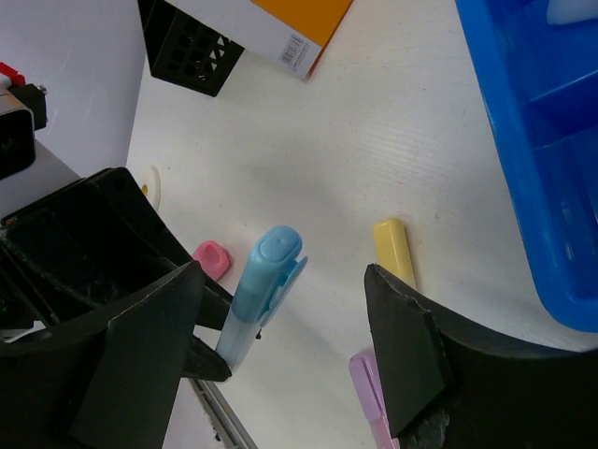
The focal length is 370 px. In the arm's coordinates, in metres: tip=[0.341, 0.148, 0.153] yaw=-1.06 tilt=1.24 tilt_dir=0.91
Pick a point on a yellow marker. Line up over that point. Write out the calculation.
Yellow marker: pixel (393, 256)
Where the gripper would land: (283, 270)
Error right in the picture ~ -0.029 m, ignoring height (the point only appears right of the landing spot because of the viewpoint)
Error up in the picture ~ 0.016 m
Picture right, in the arm's axes = (cos(yaw), sin(yaw)) = (cos(-1.06), sin(-1.06)) = (0.489, -0.872)
Picture up, in the arm's axes = (-sin(yaw), cos(yaw)) = (0.872, 0.489)
Move = error right * picture right + error up * picture up = -0.029 * (0.489, -0.872) + 0.016 * (0.872, 0.489) = (0.000, 0.033) m
New position = tip + move = (0.341, 0.148) + (0.000, 0.033) = (0.341, 0.181) m
Distance to move = sqrt(0.000**2 + 0.033**2) = 0.033 m
Lined up before the move (within 0.02 m)? 0.033 >= 0.02, so no
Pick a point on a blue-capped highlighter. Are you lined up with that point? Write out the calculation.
Blue-capped highlighter: pixel (273, 268)
Where the gripper would land: (283, 270)
Error right in the picture ~ 0.004 m
Error up in the picture ~ 0.000 m
Picture right, in the arm's axes = (cos(yaw), sin(yaw)) = (cos(-1.06), sin(-1.06)) = (0.489, -0.872)
Picture up, in the arm's axes = (-sin(yaw), cos(yaw)) = (0.872, 0.489)
Move = error right * picture right + error up * picture up = 0.004 * (0.489, -0.872) + 0.000 * (0.872, 0.489) = (0.002, -0.003) m
New position = tip + move = (0.341, 0.148) + (0.002, -0.003) = (0.343, 0.145) m
Distance to move = sqrt(0.002**2 + (-0.003)**2) = 0.004 m
Lined up (within 0.02 m)? 0.004 < 0.02, so yes
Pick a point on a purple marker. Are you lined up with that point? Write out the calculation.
Purple marker: pixel (362, 364)
Where the gripper would land: (283, 270)
Error right in the picture ~ -0.062 m, ignoring height (the point only appears right of the landing spot because of the viewpoint)
Error up in the picture ~ -0.059 m
Picture right, in the arm's axes = (cos(yaw), sin(yaw)) = (cos(-1.06), sin(-1.06)) = (0.489, -0.872)
Picture up, in the arm's axes = (-sin(yaw), cos(yaw)) = (0.872, 0.489)
Move = error right * picture right + error up * picture up = -0.062 * (0.489, -0.872) + (-0.059) * (0.872, 0.489) = (-0.082, 0.025) m
New position = tip + move = (0.341, 0.148) + (-0.082, 0.025) = (0.259, 0.173) m
Distance to move = sqrt((-0.082)**2 + 0.025**2) = 0.086 m
Lined up (within 0.02 m)? 0.086 >= 0.02, so no
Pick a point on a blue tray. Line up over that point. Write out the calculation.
Blue tray: pixel (536, 67)
Where the gripper would land: (283, 270)
Error right in the picture ~ 0.068 m
Error up in the picture ~ 0.111 m
Picture right, in the arm's axes = (cos(yaw), sin(yaw)) = (cos(-1.06), sin(-1.06)) = (0.489, -0.872)
Picture up, in the arm's axes = (-sin(yaw), cos(yaw)) = (0.872, 0.489)
Move = error right * picture right + error up * picture up = 0.068 * (0.489, -0.872) + 0.111 * (0.872, 0.489) = (0.130, -0.005) m
New position = tip + move = (0.341, 0.148) + (0.130, -0.005) = (0.471, 0.143) m
Distance to move = sqrt(0.130**2 + (-0.005)**2) = 0.130 m
Lined up before the move (within 0.02 m)? 0.130 >= 0.02, so no
